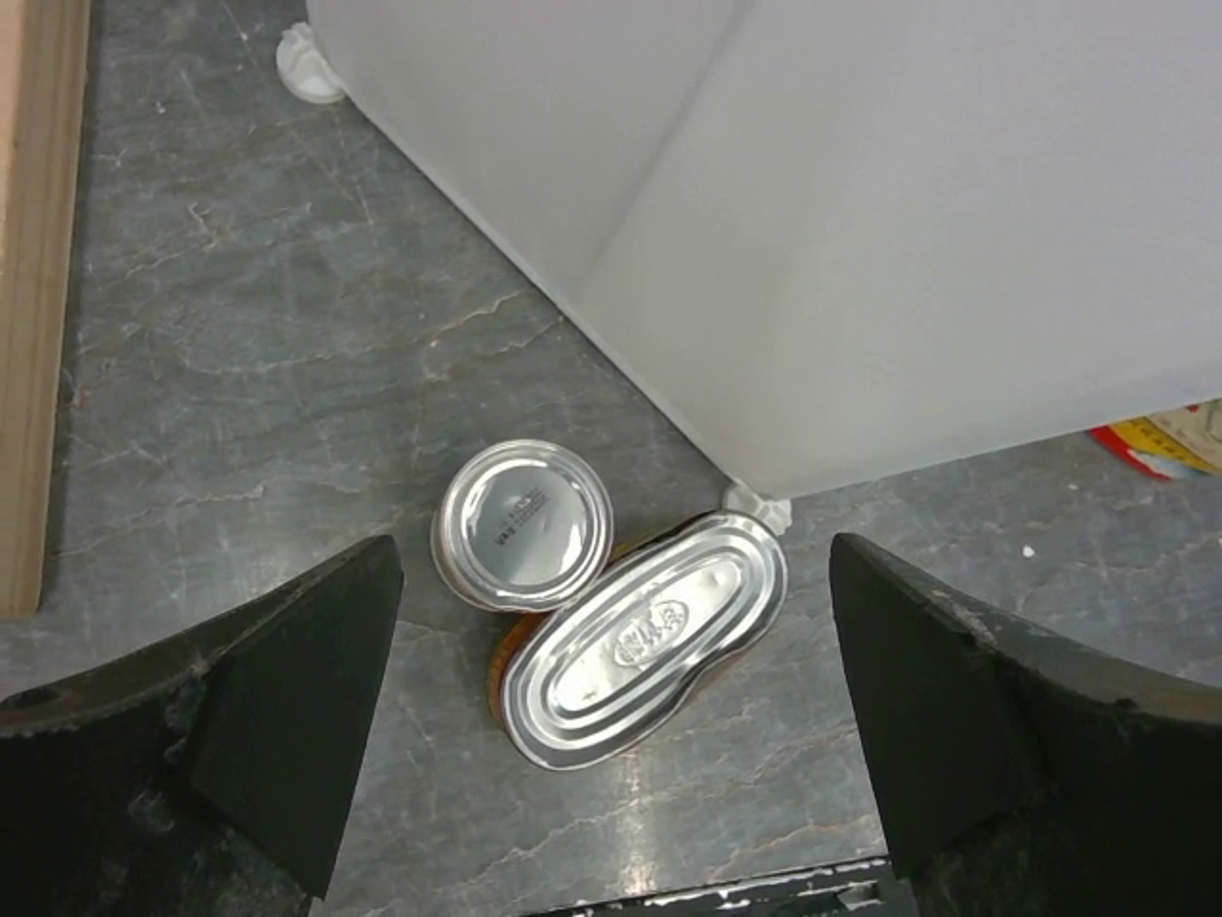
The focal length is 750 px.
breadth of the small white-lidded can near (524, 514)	6.6 cm
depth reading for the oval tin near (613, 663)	30.8 cm
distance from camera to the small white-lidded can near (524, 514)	27.7 cm
